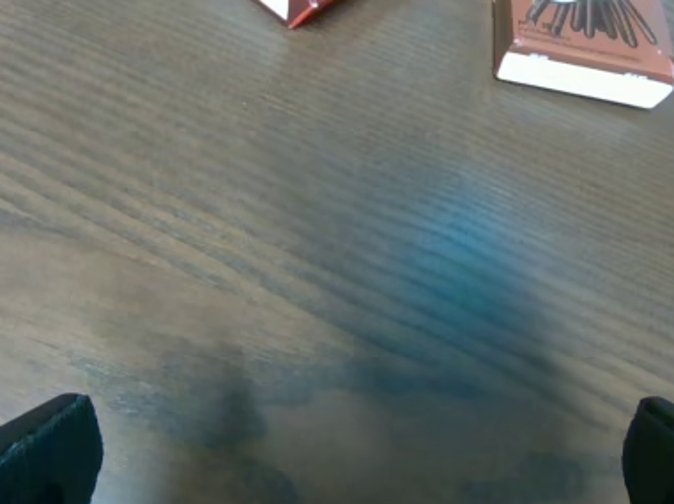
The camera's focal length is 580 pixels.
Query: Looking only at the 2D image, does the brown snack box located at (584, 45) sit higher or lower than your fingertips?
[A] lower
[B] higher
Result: [B]
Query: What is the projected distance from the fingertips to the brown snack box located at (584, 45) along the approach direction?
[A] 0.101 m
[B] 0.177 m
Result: [B]
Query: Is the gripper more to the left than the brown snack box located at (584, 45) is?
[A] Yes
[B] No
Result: [A]
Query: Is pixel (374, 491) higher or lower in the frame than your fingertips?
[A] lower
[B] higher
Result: [A]
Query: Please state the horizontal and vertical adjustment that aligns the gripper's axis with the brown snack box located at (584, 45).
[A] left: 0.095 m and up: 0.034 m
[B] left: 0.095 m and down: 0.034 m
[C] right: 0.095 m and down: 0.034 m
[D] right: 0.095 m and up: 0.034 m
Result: [D]
